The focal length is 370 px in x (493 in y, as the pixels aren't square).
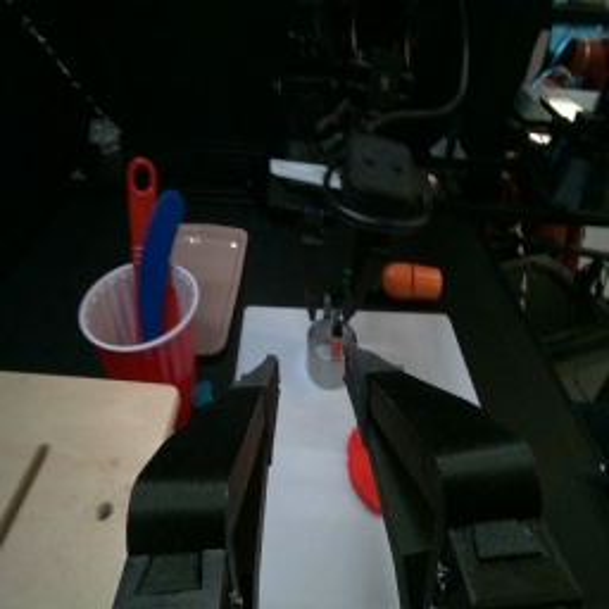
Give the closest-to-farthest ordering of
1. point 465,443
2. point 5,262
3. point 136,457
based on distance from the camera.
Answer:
1. point 465,443
2. point 136,457
3. point 5,262

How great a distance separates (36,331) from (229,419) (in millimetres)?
469

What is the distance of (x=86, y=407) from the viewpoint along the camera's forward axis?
0.800ft

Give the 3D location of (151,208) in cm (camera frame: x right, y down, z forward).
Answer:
(-14.1, -6.9, 33.4)

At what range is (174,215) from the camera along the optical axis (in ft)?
1.127

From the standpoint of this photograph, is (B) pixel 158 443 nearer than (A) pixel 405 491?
No

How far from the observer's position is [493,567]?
6.6 cm

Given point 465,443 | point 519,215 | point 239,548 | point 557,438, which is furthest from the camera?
point 519,215

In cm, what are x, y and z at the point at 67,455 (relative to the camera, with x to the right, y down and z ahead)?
(-14.5, 6.6, 22.3)

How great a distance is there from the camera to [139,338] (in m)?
0.350

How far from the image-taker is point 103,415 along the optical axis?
242mm

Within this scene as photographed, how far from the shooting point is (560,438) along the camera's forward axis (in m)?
0.387

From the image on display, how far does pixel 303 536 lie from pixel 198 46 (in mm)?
663

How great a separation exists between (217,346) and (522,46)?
71.7 cm

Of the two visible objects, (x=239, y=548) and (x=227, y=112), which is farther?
(x=227, y=112)

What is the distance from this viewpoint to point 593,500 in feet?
1.134

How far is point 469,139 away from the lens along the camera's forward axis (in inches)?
31.38

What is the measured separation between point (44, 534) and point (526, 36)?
0.892 metres

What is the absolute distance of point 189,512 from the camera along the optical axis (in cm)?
6.9

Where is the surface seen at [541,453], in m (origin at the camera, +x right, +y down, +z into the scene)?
(0.239, 0.110, 0.375)

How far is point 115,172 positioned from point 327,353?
21.51 inches

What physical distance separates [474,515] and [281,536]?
0.273 m

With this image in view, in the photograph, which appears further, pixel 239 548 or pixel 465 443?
pixel 239 548
